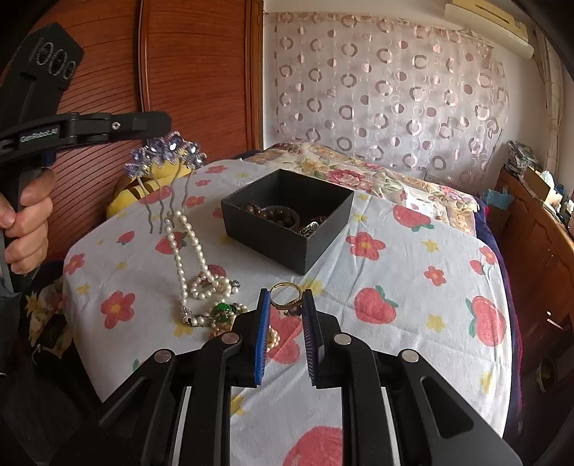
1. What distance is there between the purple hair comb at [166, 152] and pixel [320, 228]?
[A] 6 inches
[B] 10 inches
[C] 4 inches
A
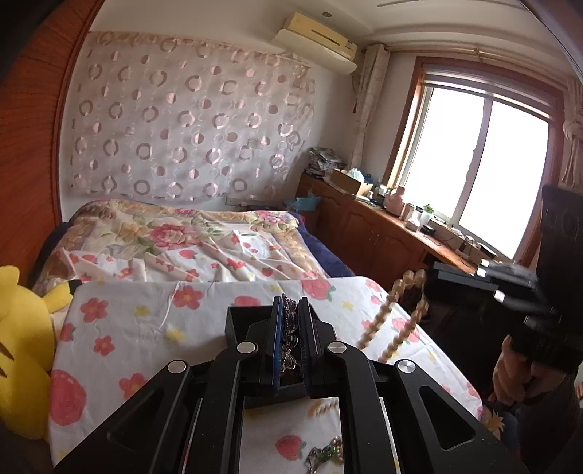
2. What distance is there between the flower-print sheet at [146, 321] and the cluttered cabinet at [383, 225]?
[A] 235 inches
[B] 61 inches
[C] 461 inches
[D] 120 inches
B
